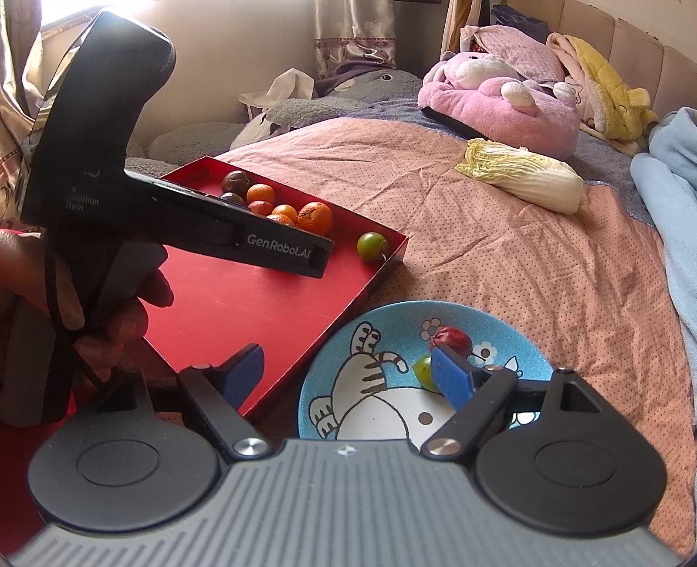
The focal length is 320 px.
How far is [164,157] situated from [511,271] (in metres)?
1.100

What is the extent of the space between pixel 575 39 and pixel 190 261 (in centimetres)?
142.0

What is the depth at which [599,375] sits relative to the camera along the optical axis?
231mm

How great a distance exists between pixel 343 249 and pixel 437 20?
193.0 centimetres

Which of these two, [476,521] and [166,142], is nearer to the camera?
[476,521]

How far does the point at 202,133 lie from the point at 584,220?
1.201 metres

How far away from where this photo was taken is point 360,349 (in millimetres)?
255

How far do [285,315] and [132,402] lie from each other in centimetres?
21.4

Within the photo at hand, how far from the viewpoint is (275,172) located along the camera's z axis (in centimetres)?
46.4

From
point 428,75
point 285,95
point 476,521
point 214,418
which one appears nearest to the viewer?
point 476,521

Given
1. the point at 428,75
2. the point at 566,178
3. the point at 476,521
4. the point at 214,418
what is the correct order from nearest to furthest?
1. the point at 476,521
2. the point at 214,418
3. the point at 566,178
4. the point at 428,75

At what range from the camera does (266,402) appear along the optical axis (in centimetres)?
19.6

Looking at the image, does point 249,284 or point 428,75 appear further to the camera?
point 428,75

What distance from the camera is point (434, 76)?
699 mm

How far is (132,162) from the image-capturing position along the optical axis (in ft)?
2.501

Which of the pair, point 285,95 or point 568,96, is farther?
point 285,95

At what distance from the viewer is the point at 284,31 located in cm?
120.8

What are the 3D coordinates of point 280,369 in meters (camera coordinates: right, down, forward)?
(-0.052, 0.075, 0.244)

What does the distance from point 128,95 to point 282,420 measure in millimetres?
213

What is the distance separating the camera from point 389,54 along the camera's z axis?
1.279 metres

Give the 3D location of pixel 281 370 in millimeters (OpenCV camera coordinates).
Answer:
(-52, 75, 243)

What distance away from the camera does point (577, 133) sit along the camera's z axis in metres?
0.506

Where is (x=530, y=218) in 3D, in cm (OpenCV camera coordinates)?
(24.8, -7.5, 38.7)
